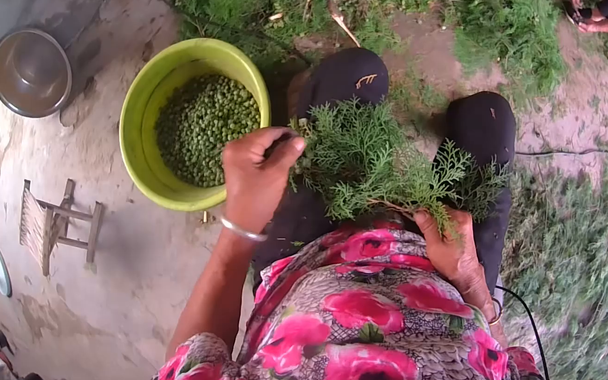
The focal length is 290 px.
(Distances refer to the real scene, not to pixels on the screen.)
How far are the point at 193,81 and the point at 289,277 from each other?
28.35 inches

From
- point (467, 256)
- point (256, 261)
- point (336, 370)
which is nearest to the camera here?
point (336, 370)

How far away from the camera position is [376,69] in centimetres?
39.2

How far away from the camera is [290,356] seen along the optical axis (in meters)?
0.199

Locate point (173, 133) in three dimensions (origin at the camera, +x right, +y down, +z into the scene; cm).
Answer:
(-40.9, -16.4, 81.5)

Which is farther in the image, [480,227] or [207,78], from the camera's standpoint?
[207,78]

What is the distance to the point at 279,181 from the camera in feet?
0.942

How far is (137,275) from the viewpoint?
0.918 meters

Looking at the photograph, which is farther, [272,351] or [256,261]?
[256,261]

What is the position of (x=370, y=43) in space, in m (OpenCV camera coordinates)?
(0.210, -0.449, 0.788)

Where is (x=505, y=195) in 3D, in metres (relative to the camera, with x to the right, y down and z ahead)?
(0.304, 0.020, 0.358)

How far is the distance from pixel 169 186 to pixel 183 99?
279 millimetres

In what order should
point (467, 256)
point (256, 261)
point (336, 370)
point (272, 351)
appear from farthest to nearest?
point (256, 261), point (467, 256), point (272, 351), point (336, 370)

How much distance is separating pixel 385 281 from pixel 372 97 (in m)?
0.251

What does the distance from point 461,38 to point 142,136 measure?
1100mm

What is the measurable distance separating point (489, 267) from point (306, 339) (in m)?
0.318

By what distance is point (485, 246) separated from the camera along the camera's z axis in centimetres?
36.0

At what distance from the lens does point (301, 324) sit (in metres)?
0.234

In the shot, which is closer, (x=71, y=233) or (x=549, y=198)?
(x=549, y=198)

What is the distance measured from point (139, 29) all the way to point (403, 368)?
1257mm

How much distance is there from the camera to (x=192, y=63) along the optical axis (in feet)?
2.476

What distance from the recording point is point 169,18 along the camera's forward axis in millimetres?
858

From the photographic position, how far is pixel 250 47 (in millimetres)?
834
